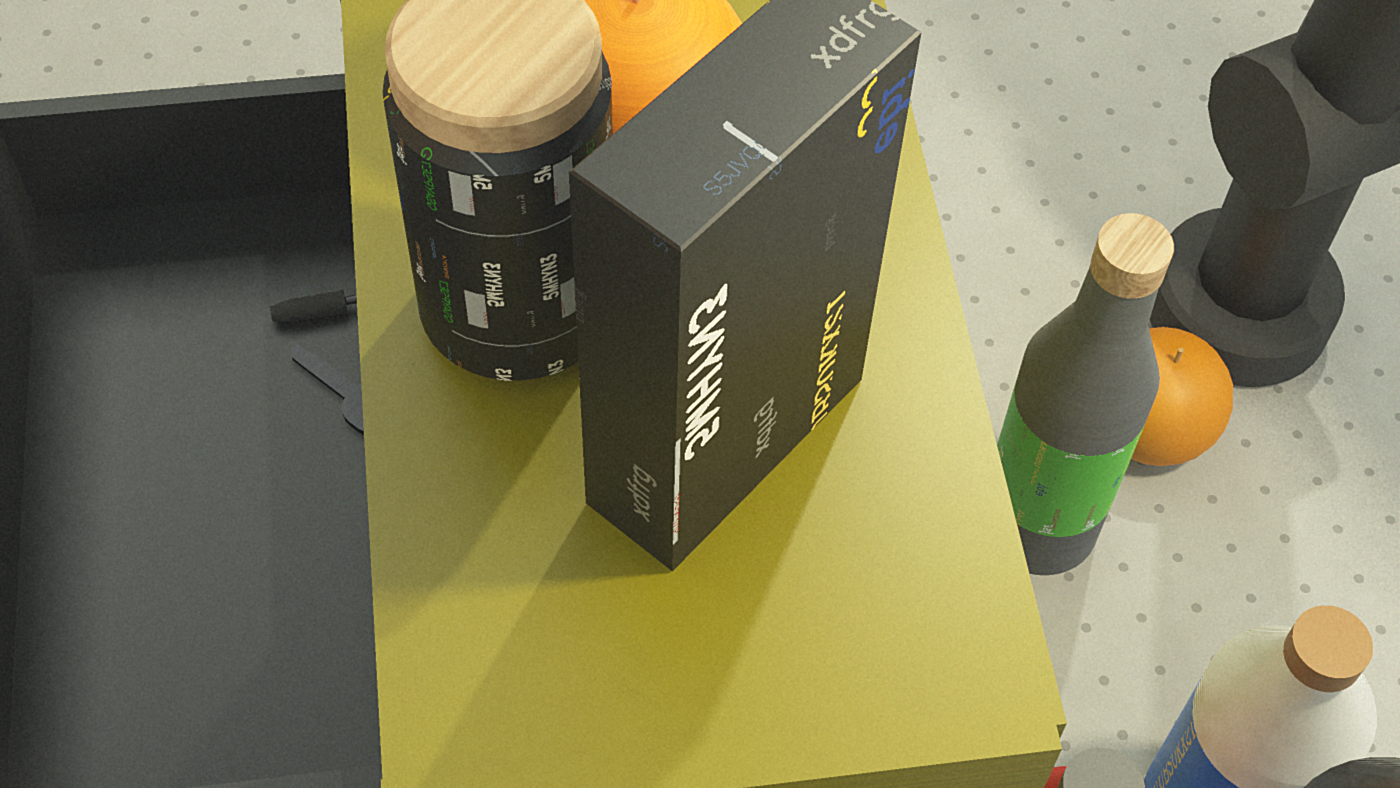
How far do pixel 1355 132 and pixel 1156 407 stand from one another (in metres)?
0.161

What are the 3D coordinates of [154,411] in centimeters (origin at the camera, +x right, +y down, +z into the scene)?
(-20.9, 0.7, 75.7)

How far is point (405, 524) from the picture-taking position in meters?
0.628

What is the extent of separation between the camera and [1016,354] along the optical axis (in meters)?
1.034

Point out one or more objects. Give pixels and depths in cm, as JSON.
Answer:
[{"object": "jar", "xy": [494, 171], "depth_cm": 56.0}, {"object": "plug", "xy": [311, 306], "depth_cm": 77.4}]

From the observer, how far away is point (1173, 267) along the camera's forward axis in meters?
1.023

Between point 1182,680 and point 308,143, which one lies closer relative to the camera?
point 308,143

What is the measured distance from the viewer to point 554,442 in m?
0.646

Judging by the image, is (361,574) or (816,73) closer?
(816,73)

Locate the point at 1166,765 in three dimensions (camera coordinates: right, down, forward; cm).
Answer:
(20.0, 15.9, 84.4)

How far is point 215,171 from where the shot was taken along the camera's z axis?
79.7 cm

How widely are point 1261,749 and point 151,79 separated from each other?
0.712 m

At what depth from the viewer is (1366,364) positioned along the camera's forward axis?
103.6cm

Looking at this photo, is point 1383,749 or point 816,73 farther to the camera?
point 1383,749

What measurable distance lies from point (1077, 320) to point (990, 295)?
9.12 inches

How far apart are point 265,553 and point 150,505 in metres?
0.049

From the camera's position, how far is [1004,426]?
0.909 meters

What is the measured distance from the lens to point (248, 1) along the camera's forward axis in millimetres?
1154
